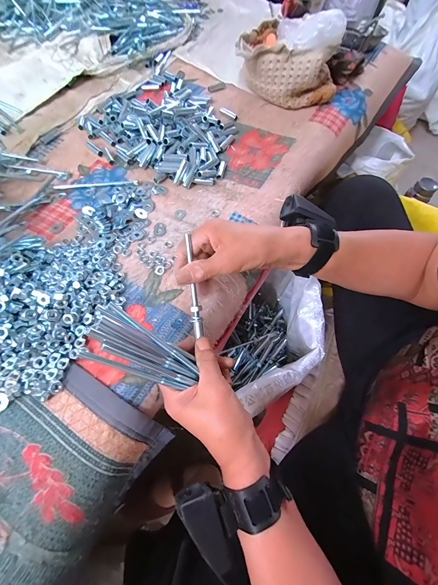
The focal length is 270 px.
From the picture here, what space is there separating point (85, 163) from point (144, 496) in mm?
693

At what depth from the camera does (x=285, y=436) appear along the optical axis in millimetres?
470

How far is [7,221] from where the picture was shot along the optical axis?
40.2 centimetres

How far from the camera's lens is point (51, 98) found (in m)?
0.590

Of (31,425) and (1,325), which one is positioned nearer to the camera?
(31,425)

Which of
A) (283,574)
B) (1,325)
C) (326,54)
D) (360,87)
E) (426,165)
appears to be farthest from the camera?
(426,165)

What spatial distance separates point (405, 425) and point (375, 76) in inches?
31.52

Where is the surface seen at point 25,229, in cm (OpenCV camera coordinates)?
(-31.1, -10.1, 42.7)

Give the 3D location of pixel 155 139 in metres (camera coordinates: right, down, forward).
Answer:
(-0.117, -0.284, 0.494)

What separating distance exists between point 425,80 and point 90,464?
5.229 ft

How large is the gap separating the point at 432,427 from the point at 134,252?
41.2 centimetres

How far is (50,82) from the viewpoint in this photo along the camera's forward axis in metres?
0.598

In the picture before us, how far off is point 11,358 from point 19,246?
16.2 cm

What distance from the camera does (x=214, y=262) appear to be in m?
0.283

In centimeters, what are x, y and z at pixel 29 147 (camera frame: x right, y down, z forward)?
(-36.2, -27.6, 50.8)

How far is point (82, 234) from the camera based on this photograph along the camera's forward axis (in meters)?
0.421

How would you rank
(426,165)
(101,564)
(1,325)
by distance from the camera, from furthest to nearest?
(426,165) → (101,564) → (1,325)

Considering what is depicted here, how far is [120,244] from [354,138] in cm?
57.5

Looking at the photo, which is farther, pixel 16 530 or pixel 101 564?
pixel 101 564

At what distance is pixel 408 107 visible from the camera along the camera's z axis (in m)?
1.183

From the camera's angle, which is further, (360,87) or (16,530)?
(360,87)

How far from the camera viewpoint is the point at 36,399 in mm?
302

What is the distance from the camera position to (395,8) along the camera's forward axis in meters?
1.029
